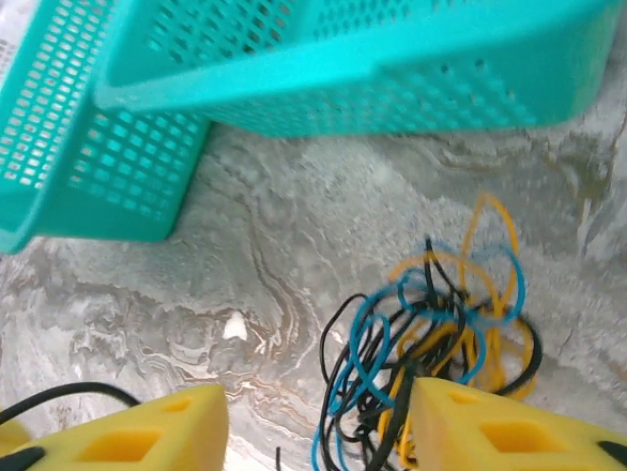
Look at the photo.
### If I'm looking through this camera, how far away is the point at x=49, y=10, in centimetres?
roughly 43.0 cm

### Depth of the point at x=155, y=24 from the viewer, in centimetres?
roughly 24.8 cm

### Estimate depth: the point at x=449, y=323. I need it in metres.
roughly 0.166 m

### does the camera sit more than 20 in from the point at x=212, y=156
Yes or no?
no

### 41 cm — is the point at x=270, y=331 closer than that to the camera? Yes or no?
yes

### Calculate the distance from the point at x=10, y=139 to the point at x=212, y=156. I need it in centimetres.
roughly 24.2 cm

